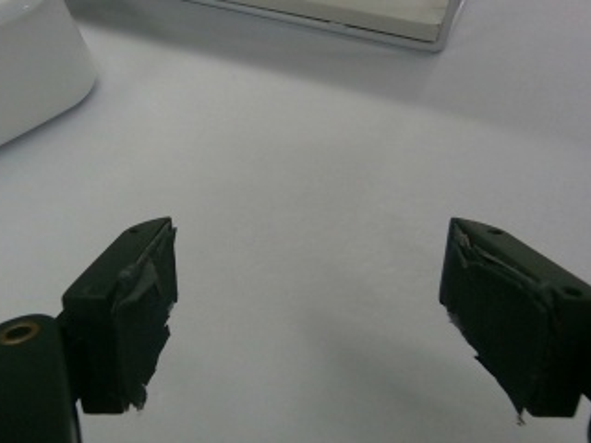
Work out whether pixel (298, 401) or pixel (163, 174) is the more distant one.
pixel (163, 174)

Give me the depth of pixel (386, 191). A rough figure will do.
about 7 inches

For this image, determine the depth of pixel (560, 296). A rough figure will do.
about 3 inches

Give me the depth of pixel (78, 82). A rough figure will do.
about 8 inches

